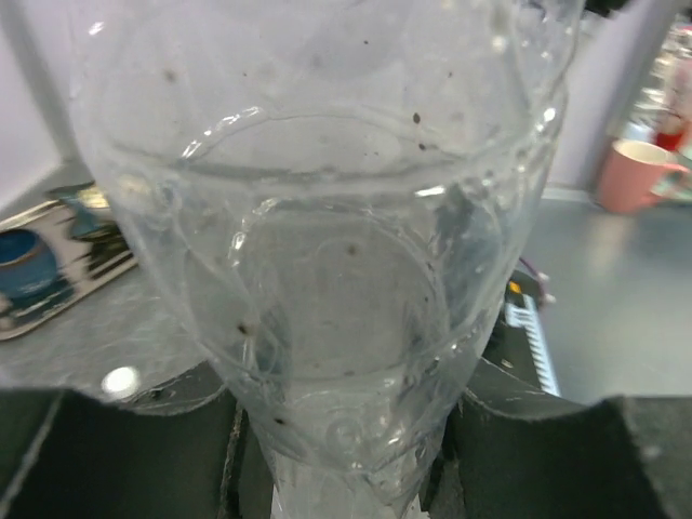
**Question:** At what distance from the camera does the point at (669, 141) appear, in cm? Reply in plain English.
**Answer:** The distance between the lens and the point at (669, 141) is 83.8 cm.

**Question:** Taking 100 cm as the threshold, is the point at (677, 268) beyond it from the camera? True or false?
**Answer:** False

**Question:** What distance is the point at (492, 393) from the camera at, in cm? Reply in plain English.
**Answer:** The camera is separated from the point at (492, 393) by 7.6 cm.

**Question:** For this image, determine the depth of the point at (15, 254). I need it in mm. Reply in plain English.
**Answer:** The distance between the lens and the point at (15, 254) is 546 mm.

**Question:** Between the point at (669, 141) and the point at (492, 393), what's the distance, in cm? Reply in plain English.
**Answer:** Straight-line distance, the point at (669, 141) to the point at (492, 393): 101.1 cm.

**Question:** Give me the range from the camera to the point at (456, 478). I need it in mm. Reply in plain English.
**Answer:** The point at (456, 478) has a depth from the camera of 81 mm.

